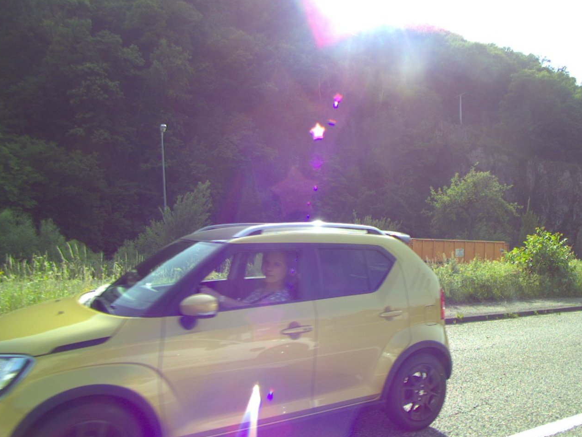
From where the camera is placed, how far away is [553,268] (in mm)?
12651

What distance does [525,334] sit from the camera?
6.69m

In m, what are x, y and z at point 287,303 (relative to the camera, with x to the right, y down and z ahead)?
(-0.02, 0.55, 3.02)

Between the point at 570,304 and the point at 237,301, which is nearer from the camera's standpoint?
the point at 237,301

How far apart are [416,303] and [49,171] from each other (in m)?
72.0

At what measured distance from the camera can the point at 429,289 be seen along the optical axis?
3644 mm

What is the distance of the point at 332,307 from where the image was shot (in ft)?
10.3

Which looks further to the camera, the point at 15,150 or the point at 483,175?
the point at 15,150

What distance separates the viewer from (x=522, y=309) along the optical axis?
29.2ft

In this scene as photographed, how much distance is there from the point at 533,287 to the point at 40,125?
8753cm

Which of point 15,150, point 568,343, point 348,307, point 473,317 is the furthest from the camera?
point 15,150

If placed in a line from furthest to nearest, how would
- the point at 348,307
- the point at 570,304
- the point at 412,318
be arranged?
the point at 570,304 > the point at 412,318 > the point at 348,307

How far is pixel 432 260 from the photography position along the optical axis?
4.21 m

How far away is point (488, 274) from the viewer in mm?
4121

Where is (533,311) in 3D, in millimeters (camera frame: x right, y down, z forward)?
(4781, 1767, 8760)

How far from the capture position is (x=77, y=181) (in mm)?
65618

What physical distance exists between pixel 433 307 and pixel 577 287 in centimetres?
1147

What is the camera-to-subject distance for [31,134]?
6788cm

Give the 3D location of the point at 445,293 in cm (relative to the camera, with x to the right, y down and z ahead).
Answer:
(129, 60, 372)

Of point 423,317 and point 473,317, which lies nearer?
point 423,317

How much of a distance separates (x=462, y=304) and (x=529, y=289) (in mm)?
9188

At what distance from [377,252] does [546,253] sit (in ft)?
37.9

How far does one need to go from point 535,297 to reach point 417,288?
7980mm
